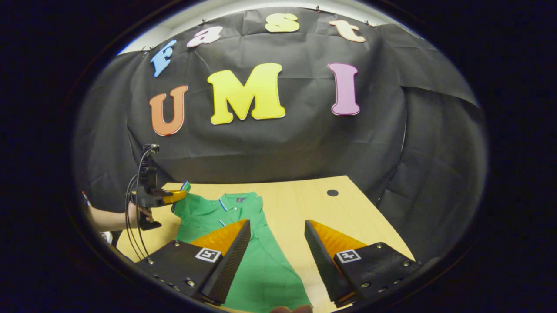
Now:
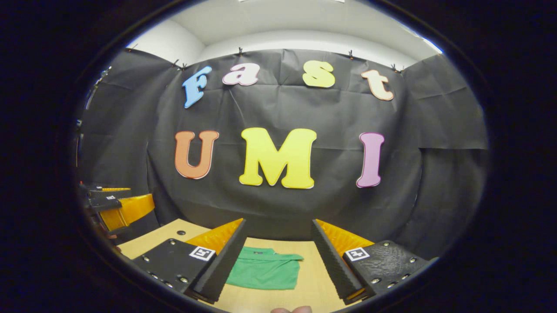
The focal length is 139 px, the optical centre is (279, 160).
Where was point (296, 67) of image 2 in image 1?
[259, 20]
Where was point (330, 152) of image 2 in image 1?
[299, 81]
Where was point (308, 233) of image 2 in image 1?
[290, 173]
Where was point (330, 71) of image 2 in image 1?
[295, 20]
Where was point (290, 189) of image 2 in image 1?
[261, 120]
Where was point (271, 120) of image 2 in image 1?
[235, 62]
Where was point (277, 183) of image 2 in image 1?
[248, 116]
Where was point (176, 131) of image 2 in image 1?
[149, 98]
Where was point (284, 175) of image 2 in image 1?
[253, 107]
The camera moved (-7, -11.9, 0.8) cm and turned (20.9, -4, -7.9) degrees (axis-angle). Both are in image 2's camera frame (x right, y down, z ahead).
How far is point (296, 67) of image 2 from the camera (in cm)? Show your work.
Match in image 1: (259, 20)
Lens distortion: too large to triangulate
Depth ≈ 65.2 cm
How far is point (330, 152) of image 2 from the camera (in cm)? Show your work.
Match in image 1: (299, 81)
Lens distortion: too large to triangulate
Depth ≈ 58.9 cm
